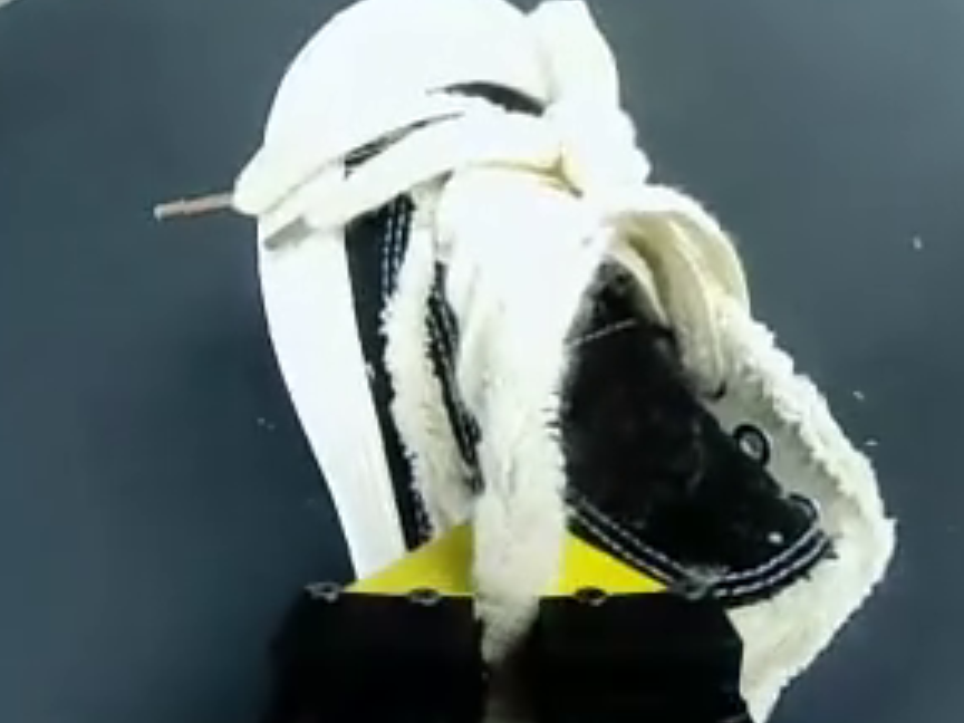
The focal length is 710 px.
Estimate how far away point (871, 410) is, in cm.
27.3
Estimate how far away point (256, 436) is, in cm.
25.0
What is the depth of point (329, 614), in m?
0.081
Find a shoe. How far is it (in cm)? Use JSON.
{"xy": [523, 353], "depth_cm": 9.4}
